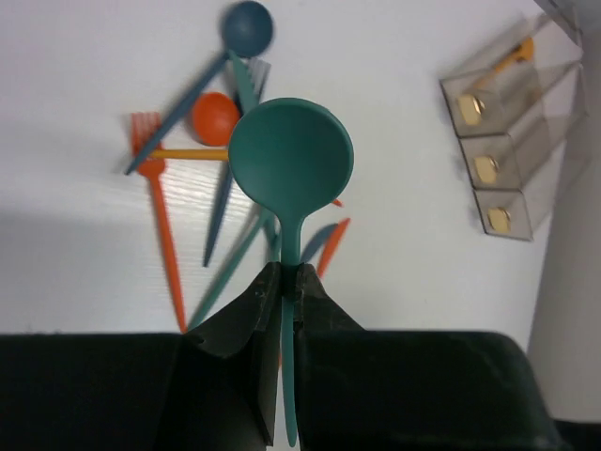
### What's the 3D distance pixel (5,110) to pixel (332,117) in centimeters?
22.7

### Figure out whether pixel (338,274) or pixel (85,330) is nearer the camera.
pixel (85,330)

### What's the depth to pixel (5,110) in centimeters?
22.6

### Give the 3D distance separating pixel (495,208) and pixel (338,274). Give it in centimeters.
25.5

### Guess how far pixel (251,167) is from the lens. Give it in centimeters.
12.2

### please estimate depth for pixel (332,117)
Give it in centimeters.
11.7

